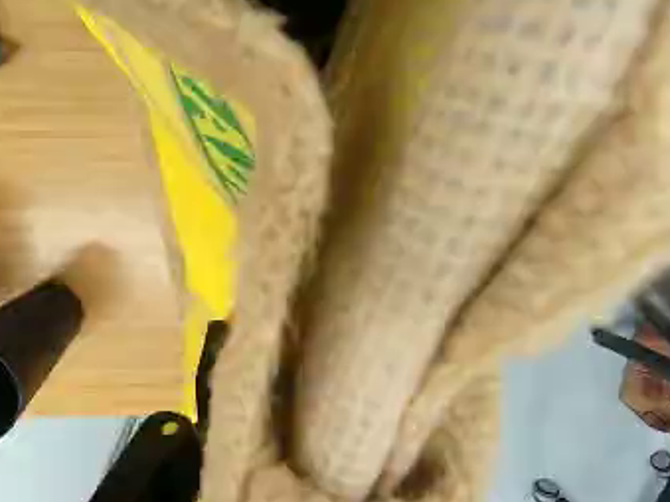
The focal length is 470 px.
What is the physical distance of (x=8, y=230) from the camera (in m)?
0.461

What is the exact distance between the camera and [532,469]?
1.522 meters

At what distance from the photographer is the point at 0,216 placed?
0.457 meters

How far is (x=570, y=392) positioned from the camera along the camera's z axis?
148.3 cm

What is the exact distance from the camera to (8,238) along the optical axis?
1.520ft

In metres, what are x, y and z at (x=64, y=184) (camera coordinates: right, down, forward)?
(-0.284, -0.069, 0.461)

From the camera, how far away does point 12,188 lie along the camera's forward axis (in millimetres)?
452

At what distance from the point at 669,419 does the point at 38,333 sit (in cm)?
155.2

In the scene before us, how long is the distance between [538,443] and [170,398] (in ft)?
4.262

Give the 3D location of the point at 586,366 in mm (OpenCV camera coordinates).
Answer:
(704, 326, 1471)

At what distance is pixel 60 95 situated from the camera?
440mm

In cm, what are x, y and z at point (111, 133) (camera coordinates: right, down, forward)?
(-23.1, -12.1, 45.8)

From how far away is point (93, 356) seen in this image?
0.511 meters

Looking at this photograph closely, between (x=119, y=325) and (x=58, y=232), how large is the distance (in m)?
0.122

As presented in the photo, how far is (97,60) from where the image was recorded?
0.438 meters
